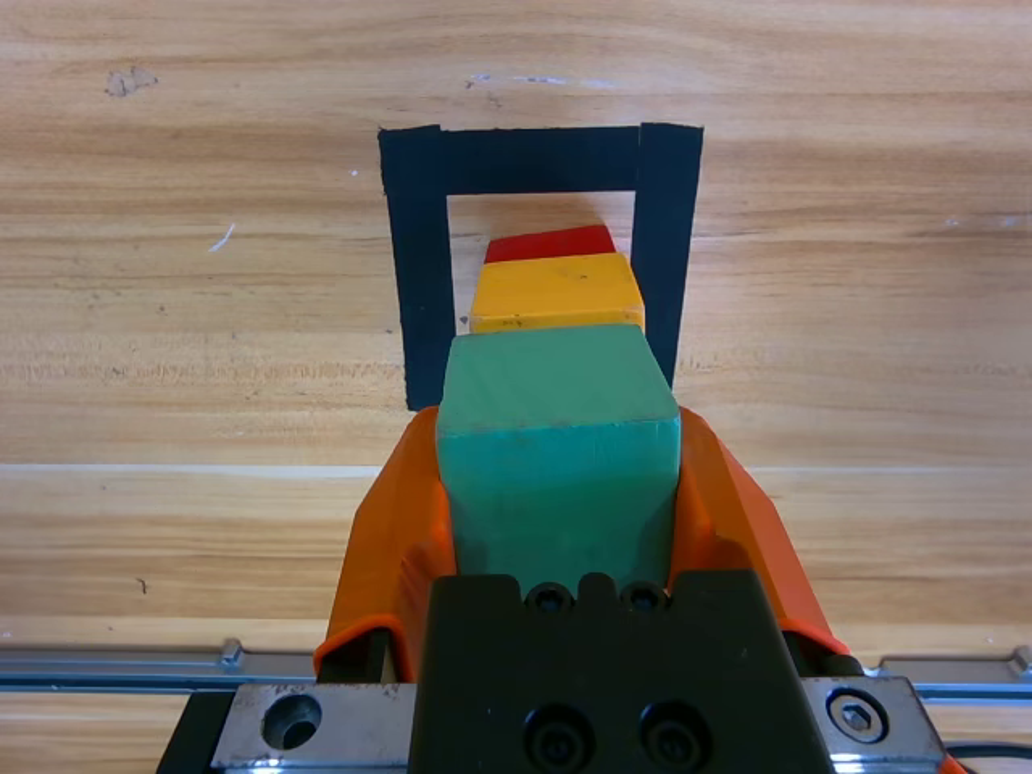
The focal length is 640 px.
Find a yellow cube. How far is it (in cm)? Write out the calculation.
Position in the image: (568, 291)
Opposite edges: (475, 294), (638, 291)
Size in pixels = √((638 − 475)² + (294 − 291)²) = 163 px
Physical size ≈ 3.9 cm
Depth = focal length × physical size / size in pixels = 640 × 3.9 / 163 = 15.3 cm
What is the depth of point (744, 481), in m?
0.110
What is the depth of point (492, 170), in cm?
20.5
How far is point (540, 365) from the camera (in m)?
0.123
